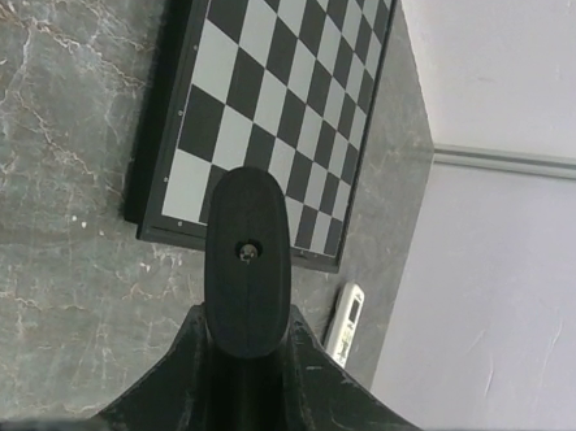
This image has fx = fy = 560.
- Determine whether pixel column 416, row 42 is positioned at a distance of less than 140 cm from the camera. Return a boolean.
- True
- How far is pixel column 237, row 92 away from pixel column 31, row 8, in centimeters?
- 13.5 cm
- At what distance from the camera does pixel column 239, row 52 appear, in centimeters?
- 33.5 cm
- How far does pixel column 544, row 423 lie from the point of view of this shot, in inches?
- 32.3 in
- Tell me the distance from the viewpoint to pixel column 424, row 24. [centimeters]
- 72.3 cm
